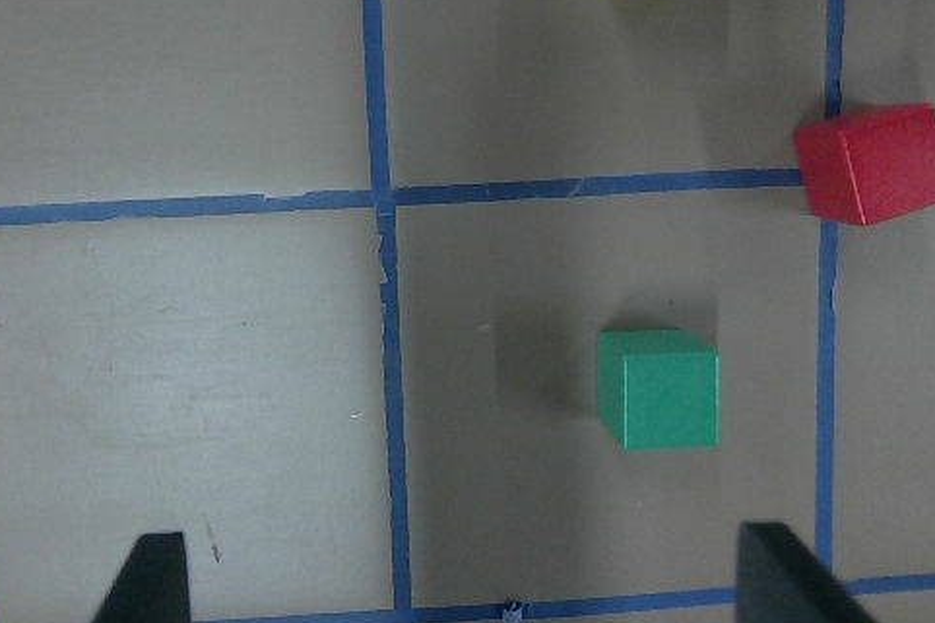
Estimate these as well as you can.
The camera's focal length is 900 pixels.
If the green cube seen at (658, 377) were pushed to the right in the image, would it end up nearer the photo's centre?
no
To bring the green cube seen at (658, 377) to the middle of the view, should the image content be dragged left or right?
left
